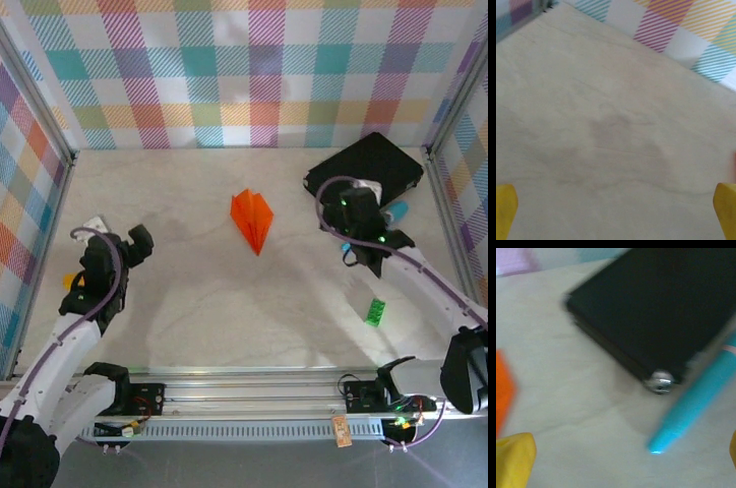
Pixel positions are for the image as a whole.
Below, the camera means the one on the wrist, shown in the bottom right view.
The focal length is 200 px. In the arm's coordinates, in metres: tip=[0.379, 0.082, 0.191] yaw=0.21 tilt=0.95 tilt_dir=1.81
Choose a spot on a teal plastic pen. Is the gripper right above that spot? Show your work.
Teal plastic pen: pixel (706, 392)
Where the gripper would land: (637, 461)
Error right in the picture ≈ 0.090 m
Error up in the picture ≈ 0.076 m
Picture right, in the arm's axes = (cos(yaw), sin(yaw)) = (cos(0.21), sin(0.21)) = (0.978, 0.208)
Picture up, in the arm's axes = (-sin(yaw), cos(yaw)) = (-0.208, 0.978)
Move = error right * picture right + error up * picture up = 0.090 * (0.978, 0.208) + 0.076 * (-0.208, 0.978) = (0.072, 0.093) m
Target = tip + move = (0.379, 0.082) + (0.072, 0.093) = (0.451, 0.175) m
Length of the move = sqrt(0.072^2 + 0.093^2) = 0.118 m
Lined up (within 0.02 m)? 0.118 >= 0.02, so no
